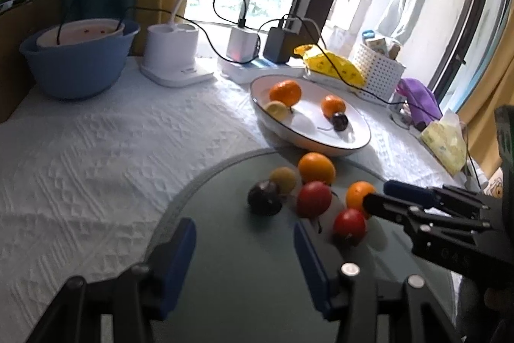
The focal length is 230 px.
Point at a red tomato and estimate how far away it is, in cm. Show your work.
Position in the image: (315, 196)
Opposite edges: (312, 218), (316, 181)
Span in the image = sqrt((316 - 312)^2 + (218 - 181)^2) = 37 px
Actual span ≈ 3.1 cm
Distance from the camera = focal length * actual span / span in the image = 230 * 3.1 / 37 = 19.3 cm
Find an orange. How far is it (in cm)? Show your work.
Position in the image: (315, 165)
Opposite edges: (297, 167), (335, 169)
Span in the image = sqrt((335 - 297)^2 + (169 - 167)^2) = 38 px
Actual span ≈ 3.6 cm
Distance from the camera = focal length * actual span / span in the image = 230 * 3.6 / 38 = 21.8 cm
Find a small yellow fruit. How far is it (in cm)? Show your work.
Position in the image: (281, 176)
Opposite edges: (276, 168), (292, 189)
Span in the image = sqrt((292 - 276)^2 + (189 - 168)^2) = 26 px
Actual span ≈ 2.3 cm
Distance from the camera = focal length * actual span / span in the image = 230 * 2.3 / 26 = 20.3 cm
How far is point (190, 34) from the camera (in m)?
0.307
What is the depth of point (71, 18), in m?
0.264
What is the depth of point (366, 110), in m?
0.416
